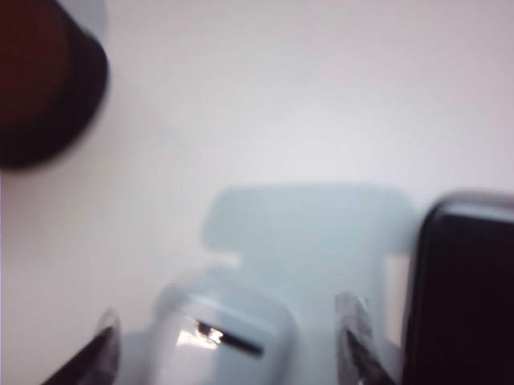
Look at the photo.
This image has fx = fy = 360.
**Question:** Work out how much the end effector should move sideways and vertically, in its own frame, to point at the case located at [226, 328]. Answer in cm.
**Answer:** Left: 0.4 cm, down: 2.3 cm.

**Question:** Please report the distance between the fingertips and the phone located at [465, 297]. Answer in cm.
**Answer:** 7.8 cm.

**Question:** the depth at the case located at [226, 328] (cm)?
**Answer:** 12.5 cm.

